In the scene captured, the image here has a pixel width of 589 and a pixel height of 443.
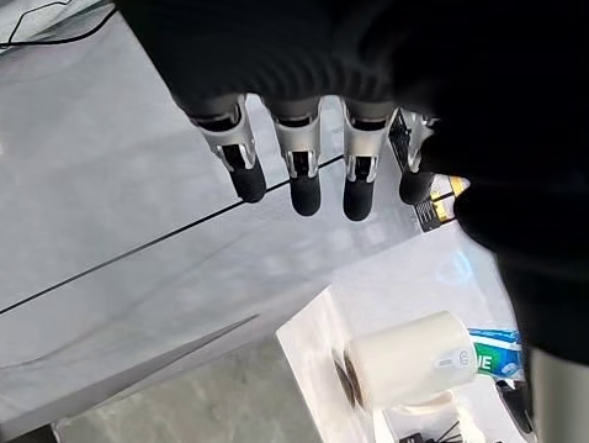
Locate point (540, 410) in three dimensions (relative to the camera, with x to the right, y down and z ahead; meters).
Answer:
(0.052, 0.040, 0.074)

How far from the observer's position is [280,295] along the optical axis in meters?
0.67

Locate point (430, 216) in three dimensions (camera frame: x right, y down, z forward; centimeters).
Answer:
(22.9, -0.9, 63.6)

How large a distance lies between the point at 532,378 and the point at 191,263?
0.66 m

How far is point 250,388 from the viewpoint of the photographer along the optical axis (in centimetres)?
22.8

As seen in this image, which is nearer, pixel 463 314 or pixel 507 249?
pixel 507 249

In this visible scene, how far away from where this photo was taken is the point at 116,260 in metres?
0.70

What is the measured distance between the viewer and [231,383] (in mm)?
230

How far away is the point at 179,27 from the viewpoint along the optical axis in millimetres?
72

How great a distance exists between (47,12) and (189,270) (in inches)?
19.03

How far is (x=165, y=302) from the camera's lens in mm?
689

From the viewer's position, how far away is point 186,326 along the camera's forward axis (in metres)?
0.68

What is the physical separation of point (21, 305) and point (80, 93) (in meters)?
0.38

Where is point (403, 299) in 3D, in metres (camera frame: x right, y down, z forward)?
(0.189, 0.135, 0.647)

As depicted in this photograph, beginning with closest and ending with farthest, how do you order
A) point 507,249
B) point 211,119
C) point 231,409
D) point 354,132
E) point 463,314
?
point 507,249 → point 211,119 → point 354,132 → point 231,409 → point 463,314

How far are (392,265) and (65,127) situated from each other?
600 millimetres

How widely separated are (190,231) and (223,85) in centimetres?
63.3

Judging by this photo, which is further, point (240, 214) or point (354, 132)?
point (240, 214)

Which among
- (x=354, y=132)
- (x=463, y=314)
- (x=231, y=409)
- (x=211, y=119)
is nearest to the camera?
(x=211, y=119)

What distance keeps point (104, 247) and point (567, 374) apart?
74.2 centimetres

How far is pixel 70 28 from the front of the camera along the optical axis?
2.420ft

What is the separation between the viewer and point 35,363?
0.70 m

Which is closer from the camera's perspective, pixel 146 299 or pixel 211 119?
pixel 211 119
